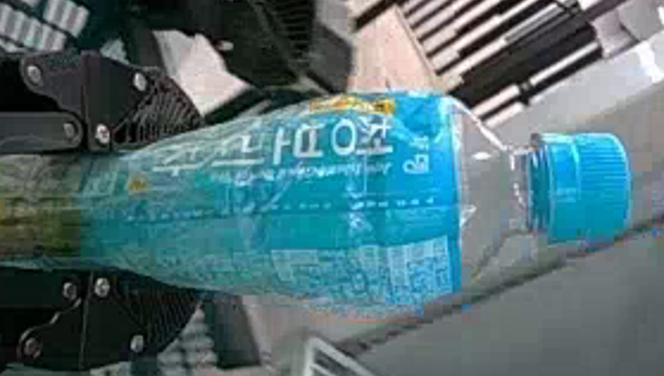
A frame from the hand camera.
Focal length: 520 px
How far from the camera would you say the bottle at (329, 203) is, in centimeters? 10.3 cm
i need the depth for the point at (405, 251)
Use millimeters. 100 mm
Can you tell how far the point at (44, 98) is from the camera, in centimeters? 12.5 cm
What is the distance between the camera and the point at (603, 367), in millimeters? 413 mm
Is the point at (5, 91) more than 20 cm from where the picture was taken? no
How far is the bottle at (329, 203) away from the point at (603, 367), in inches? 16.3 in
